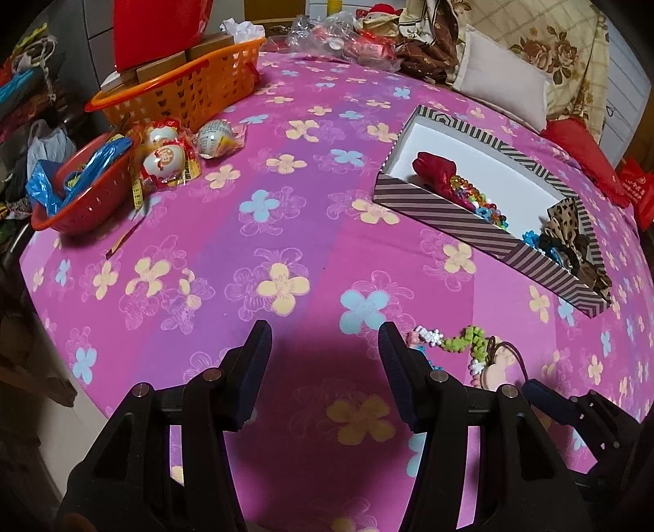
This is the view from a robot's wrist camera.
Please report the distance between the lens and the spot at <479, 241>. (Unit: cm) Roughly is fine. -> 21 cm
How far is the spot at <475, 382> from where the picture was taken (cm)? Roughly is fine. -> 15 cm
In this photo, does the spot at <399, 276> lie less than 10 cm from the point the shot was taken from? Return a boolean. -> False
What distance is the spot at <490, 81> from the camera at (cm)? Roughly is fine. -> 56 cm
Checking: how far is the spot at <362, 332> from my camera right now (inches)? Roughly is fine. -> 7 in
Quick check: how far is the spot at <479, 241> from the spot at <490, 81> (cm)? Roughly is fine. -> 86 cm
